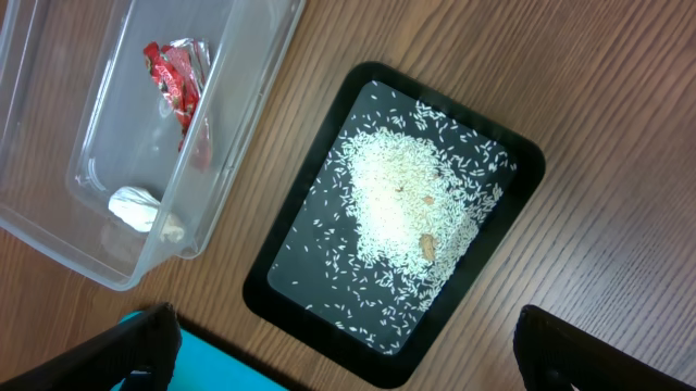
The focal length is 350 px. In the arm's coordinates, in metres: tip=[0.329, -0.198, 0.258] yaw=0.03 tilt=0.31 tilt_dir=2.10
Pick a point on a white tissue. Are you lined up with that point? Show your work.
White tissue: at (134, 205)
Where the gripper would land: (387, 188)
Error right in the image ≈ -0.268 m
Error up in the image ≈ -0.022 m
Image right, in the arm's axes = (cos(yaw), sin(yaw)) = (cos(0.03), sin(0.03)) = (1.000, 0.030)
Image up, in the arm's axes = (-sin(yaw), cos(yaw)) = (-0.030, 1.000)
Move = error right × image right + error up × image up = -0.268 × (1.000, 0.030) + (-0.022) × (-0.030, 1.000) = (-0.267, -0.030) m
Goal = tip + move = (0.329, -0.198) + (-0.267, -0.030) = (0.062, -0.228) m
Length of the move = √((-0.267)² + (-0.030)²) = 0.269 m
Lined up (within 0.02 m)? 0.269 ≥ 0.02, so no
